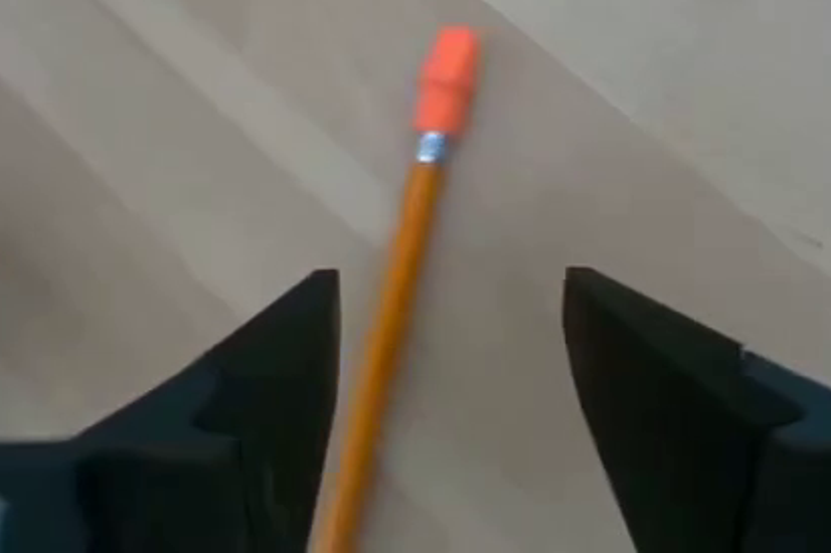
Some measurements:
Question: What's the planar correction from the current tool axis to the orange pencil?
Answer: Left by 0.0 cm, up by 3.1 cm.

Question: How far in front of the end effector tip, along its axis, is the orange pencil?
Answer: Roughly 5.5 cm.

